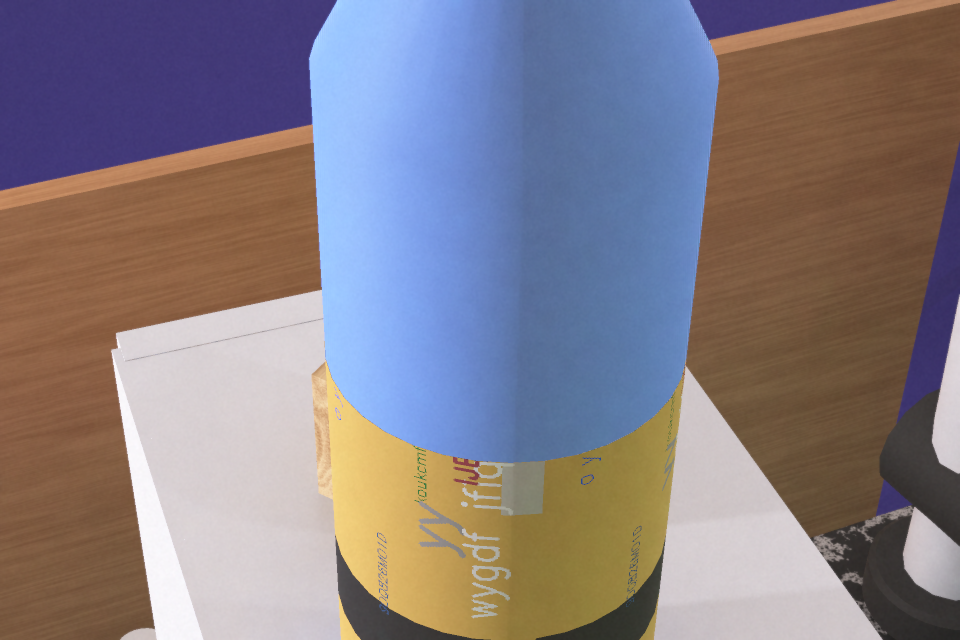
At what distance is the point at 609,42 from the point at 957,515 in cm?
75.1

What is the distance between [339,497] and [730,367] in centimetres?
94.3

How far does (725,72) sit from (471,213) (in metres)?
0.85

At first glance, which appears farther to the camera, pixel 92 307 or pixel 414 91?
pixel 92 307

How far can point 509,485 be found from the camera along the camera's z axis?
1.262ft

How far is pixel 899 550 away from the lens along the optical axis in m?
1.11

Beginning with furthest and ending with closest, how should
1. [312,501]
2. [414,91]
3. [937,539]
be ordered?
[937,539], [312,501], [414,91]

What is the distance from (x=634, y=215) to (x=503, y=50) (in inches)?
1.78

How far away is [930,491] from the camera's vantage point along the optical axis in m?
1.03

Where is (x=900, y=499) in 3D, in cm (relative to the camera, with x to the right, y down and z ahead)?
(51.8, 22.1, 209.5)

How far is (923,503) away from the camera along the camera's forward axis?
104.2 centimetres

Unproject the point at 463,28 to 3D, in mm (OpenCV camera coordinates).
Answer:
(-3, -56, 329)

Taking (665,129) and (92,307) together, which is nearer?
(665,129)

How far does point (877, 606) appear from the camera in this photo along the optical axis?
1097 millimetres

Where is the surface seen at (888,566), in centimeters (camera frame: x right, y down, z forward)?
(26.4, 15.9, 109.9)

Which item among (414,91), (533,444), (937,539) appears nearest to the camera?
(414,91)

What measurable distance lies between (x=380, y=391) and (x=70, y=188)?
2.208ft

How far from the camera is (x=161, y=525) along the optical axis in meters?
0.60

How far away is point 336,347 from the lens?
392 millimetres

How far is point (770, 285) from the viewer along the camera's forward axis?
1302 millimetres

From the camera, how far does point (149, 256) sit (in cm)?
105.4

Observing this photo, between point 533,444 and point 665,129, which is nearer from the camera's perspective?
point 665,129

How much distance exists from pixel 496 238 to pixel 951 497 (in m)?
0.74
